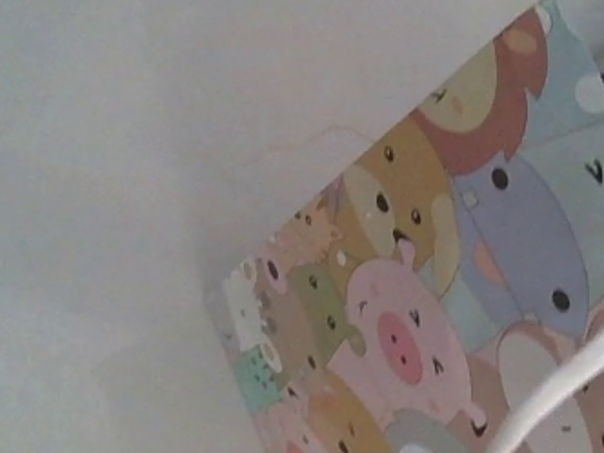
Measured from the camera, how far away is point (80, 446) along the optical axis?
334 millimetres

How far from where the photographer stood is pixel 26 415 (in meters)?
0.329

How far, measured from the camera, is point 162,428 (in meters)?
0.354

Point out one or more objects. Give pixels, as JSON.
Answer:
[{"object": "white string handle", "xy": [513, 442]}]

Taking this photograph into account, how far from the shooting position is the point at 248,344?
348 millimetres

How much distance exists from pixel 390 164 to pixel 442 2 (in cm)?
37.6

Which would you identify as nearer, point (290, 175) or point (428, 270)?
point (428, 270)

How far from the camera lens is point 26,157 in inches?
14.63

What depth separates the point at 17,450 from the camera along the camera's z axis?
32.3 centimetres

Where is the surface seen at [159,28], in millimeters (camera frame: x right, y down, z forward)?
(-81, -113, 432)

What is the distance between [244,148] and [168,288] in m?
0.100

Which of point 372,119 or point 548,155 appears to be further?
point 372,119

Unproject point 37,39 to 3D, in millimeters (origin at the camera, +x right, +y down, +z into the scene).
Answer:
(-137, -96, 396)

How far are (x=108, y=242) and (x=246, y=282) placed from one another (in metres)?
0.085

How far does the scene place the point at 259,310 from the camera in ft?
1.079

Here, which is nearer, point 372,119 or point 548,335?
point 548,335

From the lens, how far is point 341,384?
28.2 centimetres

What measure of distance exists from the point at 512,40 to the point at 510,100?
0.046 ft
